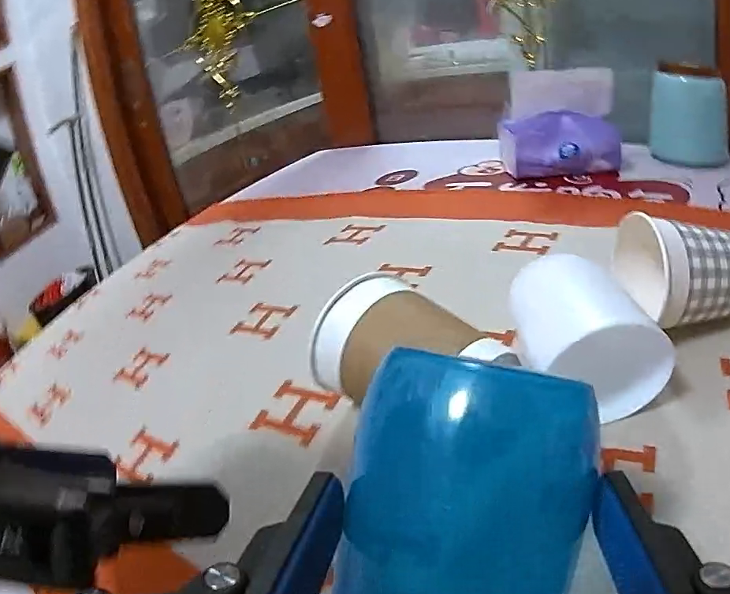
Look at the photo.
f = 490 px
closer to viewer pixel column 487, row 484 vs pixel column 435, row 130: pixel column 487, row 484
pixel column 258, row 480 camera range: 236mm
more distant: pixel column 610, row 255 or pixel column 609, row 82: pixel column 609, row 82
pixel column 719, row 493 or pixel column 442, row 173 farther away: pixel column 442, row 173
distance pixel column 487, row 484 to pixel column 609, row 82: 554mm
